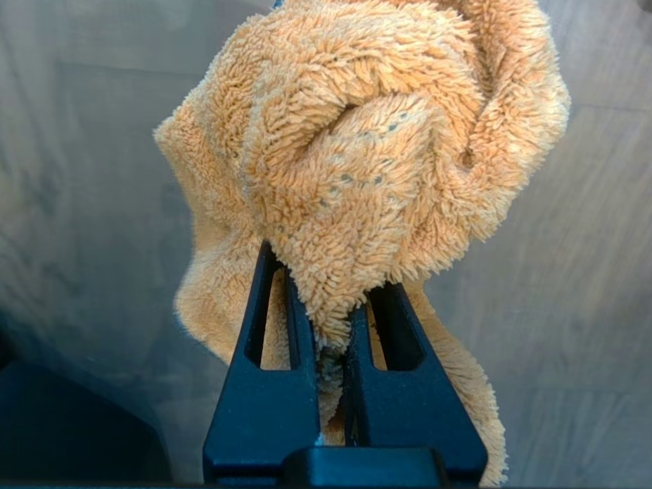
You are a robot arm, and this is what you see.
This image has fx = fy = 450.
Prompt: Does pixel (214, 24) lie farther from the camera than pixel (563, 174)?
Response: No.

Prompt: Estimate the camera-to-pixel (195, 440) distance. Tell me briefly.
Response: The depth is 0.546 meters.

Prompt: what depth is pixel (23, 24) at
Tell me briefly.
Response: Close to 0.341 meters.

